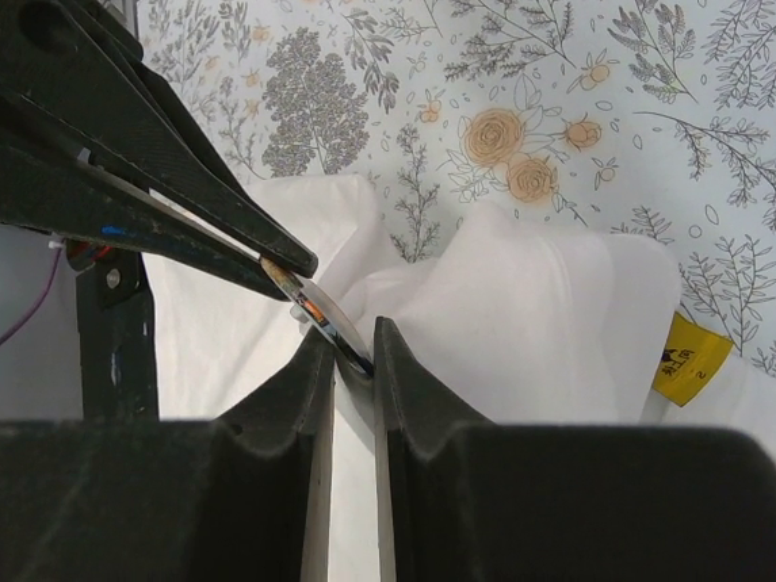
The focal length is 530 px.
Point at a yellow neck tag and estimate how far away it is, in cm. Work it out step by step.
Position in the image: (694, 355)
Edge pixels: (670, 399), (704, 328)
Apparent size = sqrt((704 - 670)^2 + (399 - 328)^2) = 79 px
Real size ≈ 3.6 cm
Distance = focal length * real size / apparent size = 530 * 3.6 / 79 = 24.2 cm
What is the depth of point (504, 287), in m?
0.174
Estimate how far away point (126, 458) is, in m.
0.033
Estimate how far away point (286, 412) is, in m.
0.082
